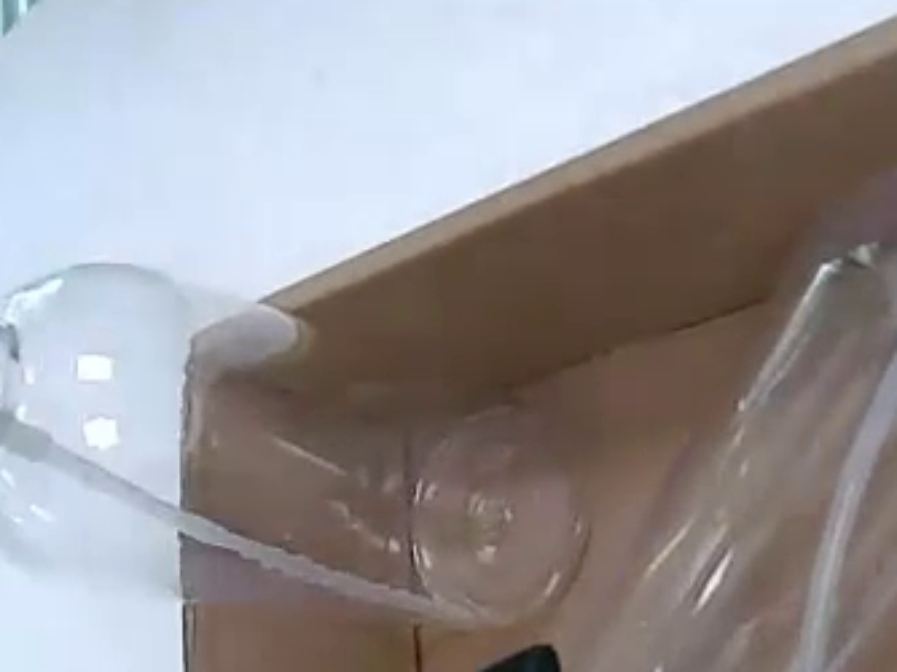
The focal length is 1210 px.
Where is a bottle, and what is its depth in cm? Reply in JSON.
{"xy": [116, 426], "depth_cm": 14.7}
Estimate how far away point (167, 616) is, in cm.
28.0
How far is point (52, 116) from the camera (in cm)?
34.3
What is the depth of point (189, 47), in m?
0.314
